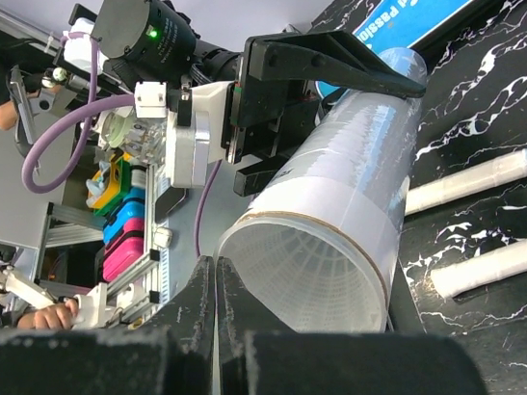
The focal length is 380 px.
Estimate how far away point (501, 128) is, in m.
0.40
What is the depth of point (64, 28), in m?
0.73
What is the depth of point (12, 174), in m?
2.28
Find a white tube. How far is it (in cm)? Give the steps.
Position in the image: (506, 169)
Opposite edges: (462, 171), (470, 194)
Size in the image = √((470 - 462)² + (194 - 171)²) = 24 px
Physical size ≈ 2.5 cm
Distance from the camera = focal length × physical size / size in the image = 380 × 2.5 / 24 = 39.6 cm
